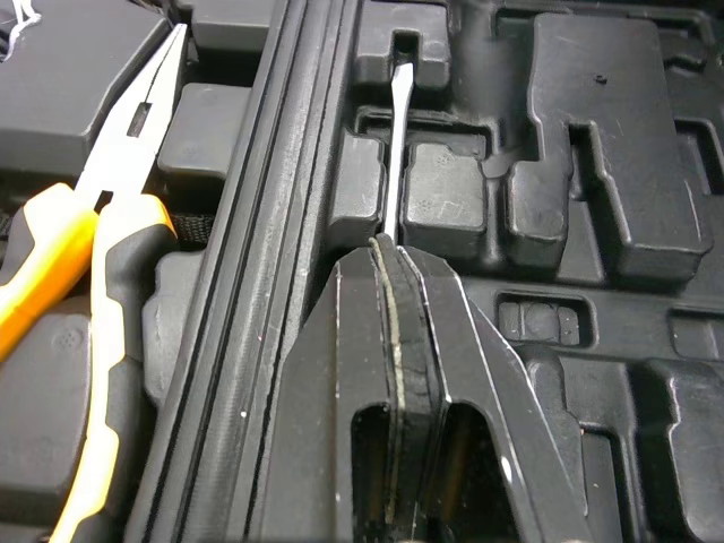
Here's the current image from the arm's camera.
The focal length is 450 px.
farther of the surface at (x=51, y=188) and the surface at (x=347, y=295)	the surface at (x=51, y=188)
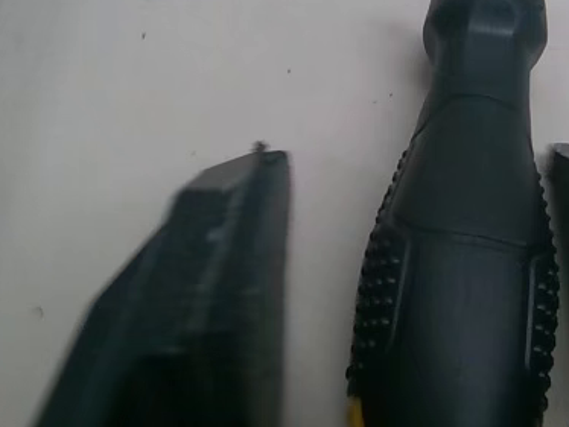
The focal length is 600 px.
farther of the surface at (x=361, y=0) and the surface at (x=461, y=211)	the surface at (x=361, y=0)
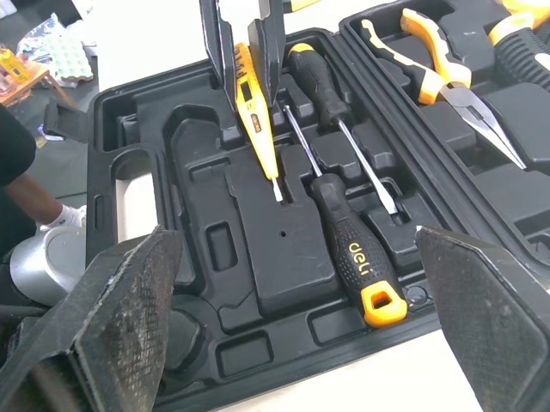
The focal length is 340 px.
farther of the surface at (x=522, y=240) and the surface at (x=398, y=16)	the surface at (x=398, y=16)
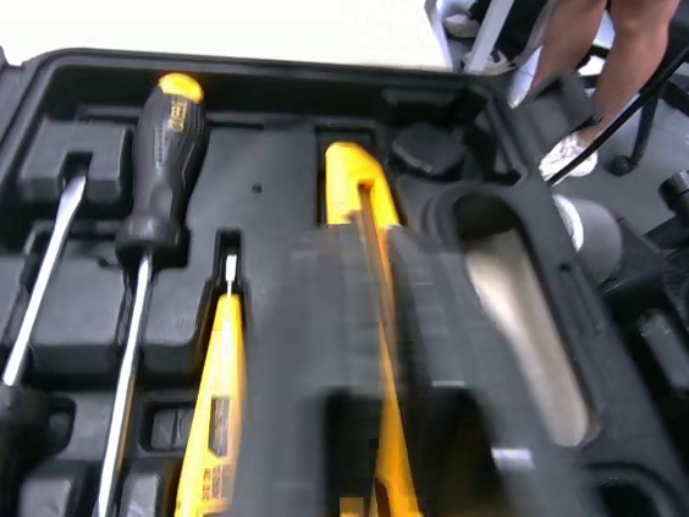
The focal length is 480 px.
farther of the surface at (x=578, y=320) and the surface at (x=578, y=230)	the surface at (x=578, y=230)
